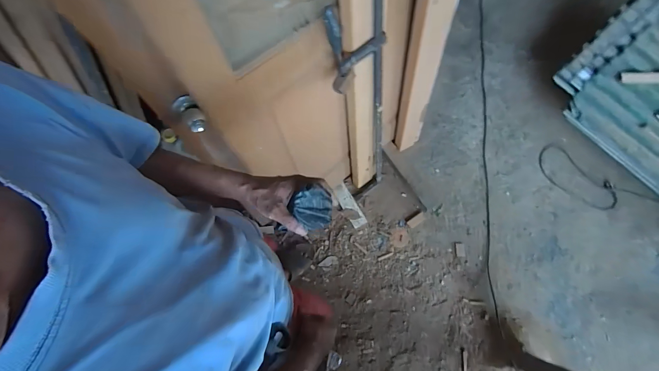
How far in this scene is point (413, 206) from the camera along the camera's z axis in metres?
1.510

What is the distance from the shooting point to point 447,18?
0.913 meters

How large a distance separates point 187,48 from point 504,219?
5.056 ft

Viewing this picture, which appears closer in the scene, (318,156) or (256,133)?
(256,133)

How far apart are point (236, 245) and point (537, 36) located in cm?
214.3

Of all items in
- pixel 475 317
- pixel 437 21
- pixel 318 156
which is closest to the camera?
pixel 437 21

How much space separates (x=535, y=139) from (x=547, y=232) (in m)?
0.498

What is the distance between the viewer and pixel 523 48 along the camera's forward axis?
1.782 meters

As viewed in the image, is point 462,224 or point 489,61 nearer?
point 462,224

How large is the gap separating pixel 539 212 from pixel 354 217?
91.4 centimetres

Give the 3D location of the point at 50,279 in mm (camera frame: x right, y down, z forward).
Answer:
(-162, 54, 177)

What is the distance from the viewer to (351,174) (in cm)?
149.0

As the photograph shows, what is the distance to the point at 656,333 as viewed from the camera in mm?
1331

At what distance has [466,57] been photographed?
5.686 feet

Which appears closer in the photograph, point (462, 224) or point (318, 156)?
point (318, 156)

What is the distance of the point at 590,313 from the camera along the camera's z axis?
4.392 feet

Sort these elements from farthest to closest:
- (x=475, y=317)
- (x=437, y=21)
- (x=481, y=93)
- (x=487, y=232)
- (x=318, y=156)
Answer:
(x=481, y=93) → (x=487, y=232) → (x=475, y=317) → (x=318, y=156) → (x=437, y=21)

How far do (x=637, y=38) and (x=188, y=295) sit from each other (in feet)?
7.141

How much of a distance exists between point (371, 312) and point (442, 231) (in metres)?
0.518

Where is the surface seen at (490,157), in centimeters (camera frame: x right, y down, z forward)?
(87.0, -15.0, 164.1)

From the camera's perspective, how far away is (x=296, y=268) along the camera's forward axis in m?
1.366

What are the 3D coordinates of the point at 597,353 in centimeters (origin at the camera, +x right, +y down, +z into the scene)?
(111.4, 69.7, 126.0)

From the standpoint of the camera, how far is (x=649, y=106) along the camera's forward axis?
140.2 centimetres
